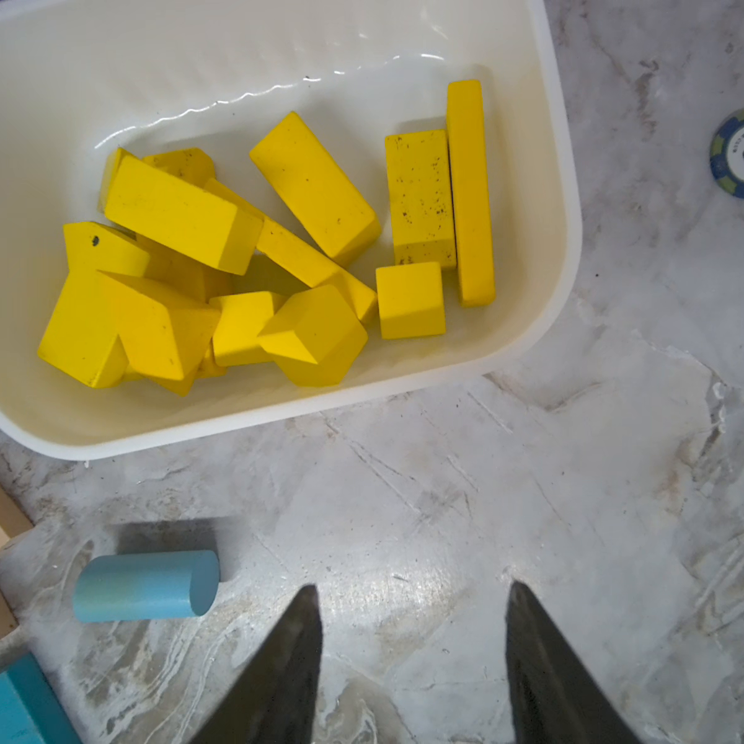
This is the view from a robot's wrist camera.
<question>From the camera's view, is the claim 'the small yellow block located at (309, 181) is not left of the blue cylinder located at (144, 584)' mistaken?
[a] yes [b] no</question>
<answer>b</answer>
<question>If the picture were mirrored horizontally, on which side of the small yellow block located at (309, 181) would the blue cylinder located at (144, 584) show up, left or right?
[a] left [b] right</question>
<answer>b</answer>
